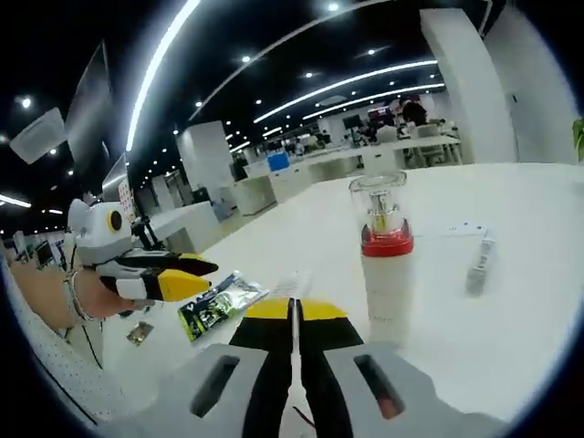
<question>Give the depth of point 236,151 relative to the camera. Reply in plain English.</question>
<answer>Judging by eye, point 236,151 is 518.7 cm from the camera.</answer>
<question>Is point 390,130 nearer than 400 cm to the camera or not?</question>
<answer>Yes</answer>
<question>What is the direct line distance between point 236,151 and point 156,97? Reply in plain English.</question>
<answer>The actual distance between point 236,151 and point 156,97 is close to 300.9 cm.</answer>
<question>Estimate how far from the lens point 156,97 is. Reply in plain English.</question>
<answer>The distance from the camera to point 156,97 is 230.8 cm.</answer>
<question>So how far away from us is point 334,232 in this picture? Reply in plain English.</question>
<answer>The photo places point 334,232 at a depth of 44.7 cm.</answer>
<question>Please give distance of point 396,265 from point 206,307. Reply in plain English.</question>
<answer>Point 396,265 and point 206,307 sit about 31.9 cm from each other.</answer>
